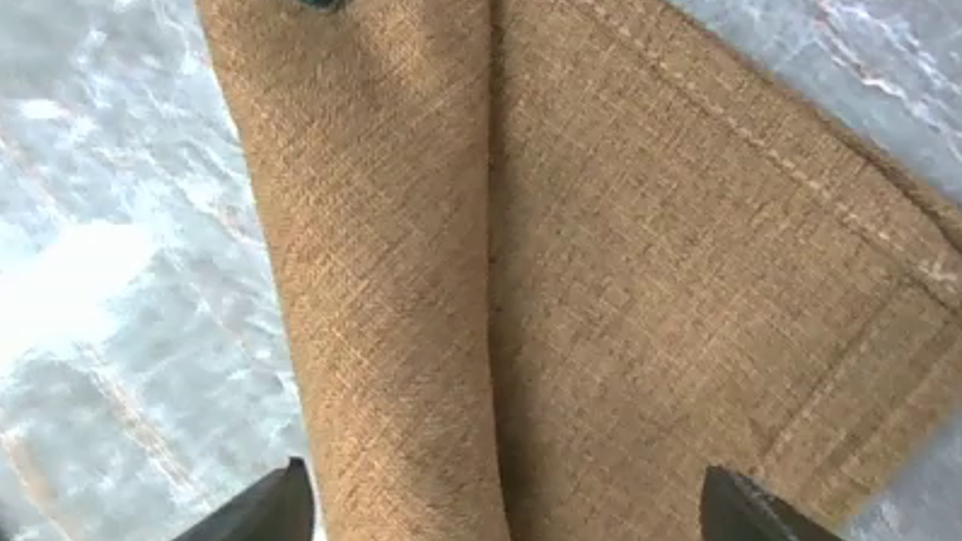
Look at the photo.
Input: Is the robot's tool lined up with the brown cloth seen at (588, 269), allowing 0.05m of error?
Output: yes
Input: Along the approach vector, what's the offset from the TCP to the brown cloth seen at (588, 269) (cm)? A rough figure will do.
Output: 6cm
